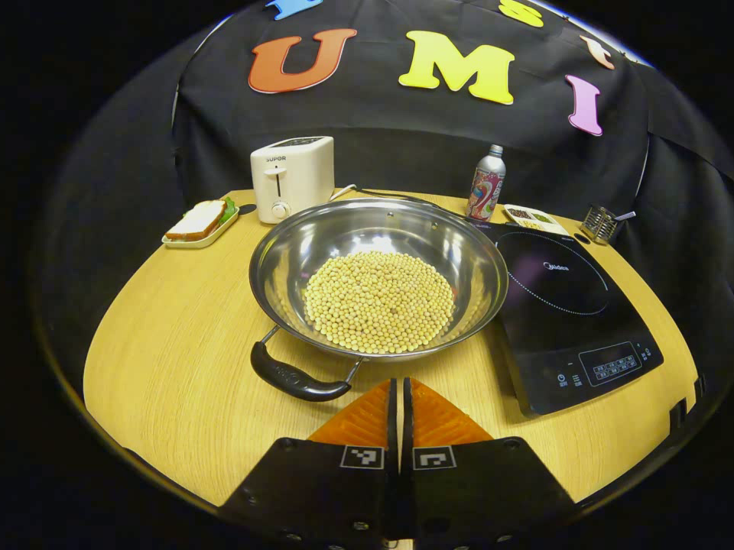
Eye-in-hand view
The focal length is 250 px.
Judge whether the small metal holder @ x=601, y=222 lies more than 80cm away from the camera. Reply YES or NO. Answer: NO
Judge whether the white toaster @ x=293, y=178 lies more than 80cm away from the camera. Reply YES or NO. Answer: NO
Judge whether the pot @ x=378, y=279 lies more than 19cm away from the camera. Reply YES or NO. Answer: YES
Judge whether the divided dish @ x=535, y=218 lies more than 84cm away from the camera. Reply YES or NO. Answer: NO
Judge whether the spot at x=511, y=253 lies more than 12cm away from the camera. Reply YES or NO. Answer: YES
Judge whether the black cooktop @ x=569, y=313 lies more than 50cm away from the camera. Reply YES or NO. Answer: NO
